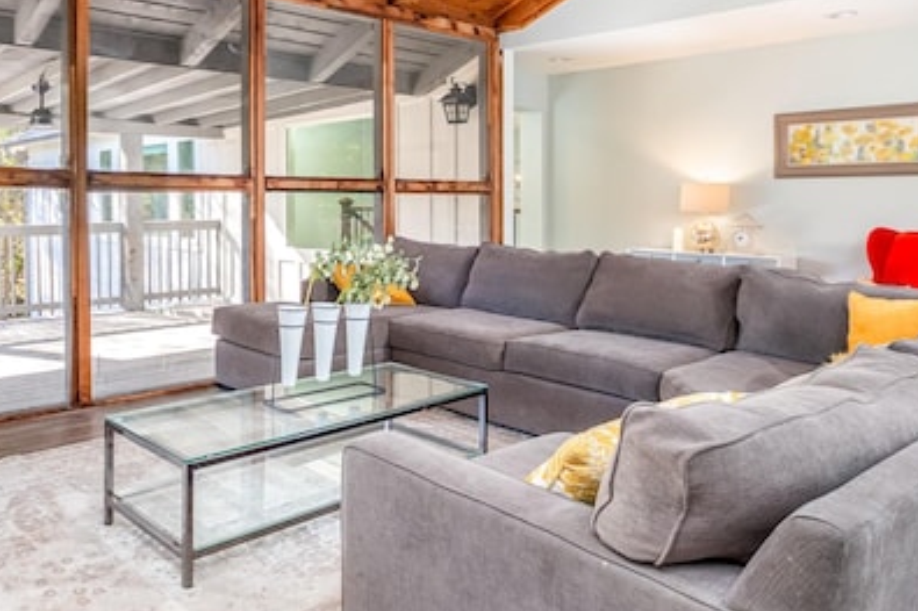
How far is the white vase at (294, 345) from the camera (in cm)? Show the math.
Edge pixels: (292, 304), (292, 386)
Real span ~ 33.1 cm
Apparent span = 386 - 304 = 82 px
Focal length ~ 780 px
Distance = focal length * real span / apparent span = 780 * 33.1 / 82 = 314.9 cm
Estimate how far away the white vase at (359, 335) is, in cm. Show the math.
Edge pixels: (358, 303), (358, 375)
Real span ~ 31.5 cm
Apparent span = 375 - 303 = 72 px
Distance = focal length * real span / apparent span = 780 * 31.5 / 72 = 341.2 cm
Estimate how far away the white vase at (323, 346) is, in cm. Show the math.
Edge pixels: (326, 302), (326, 381)
Real span ~ 32.2 cm
Apparent span = 381 - 302 = 79 px
Distance = focal length * real span / apparent span = 780 * 32.2 / 79 = 317.9 cm
